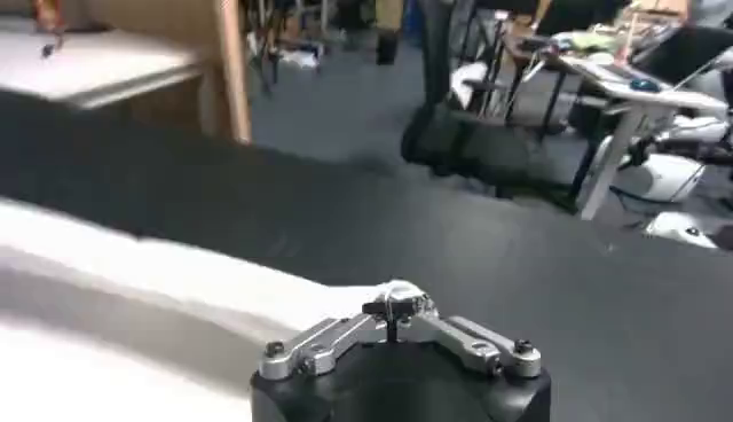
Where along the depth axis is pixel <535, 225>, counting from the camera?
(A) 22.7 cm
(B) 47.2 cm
B
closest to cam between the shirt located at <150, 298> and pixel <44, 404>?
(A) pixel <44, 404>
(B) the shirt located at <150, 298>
A
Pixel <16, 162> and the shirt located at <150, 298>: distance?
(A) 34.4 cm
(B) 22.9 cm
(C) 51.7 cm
A
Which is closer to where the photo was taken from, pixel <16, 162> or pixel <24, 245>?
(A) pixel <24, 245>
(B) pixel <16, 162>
A
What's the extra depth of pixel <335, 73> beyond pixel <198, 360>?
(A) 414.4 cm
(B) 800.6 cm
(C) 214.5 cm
A
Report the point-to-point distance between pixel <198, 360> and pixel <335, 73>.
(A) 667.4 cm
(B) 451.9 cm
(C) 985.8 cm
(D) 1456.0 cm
B
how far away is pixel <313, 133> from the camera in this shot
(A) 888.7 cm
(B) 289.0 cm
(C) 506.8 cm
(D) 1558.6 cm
B
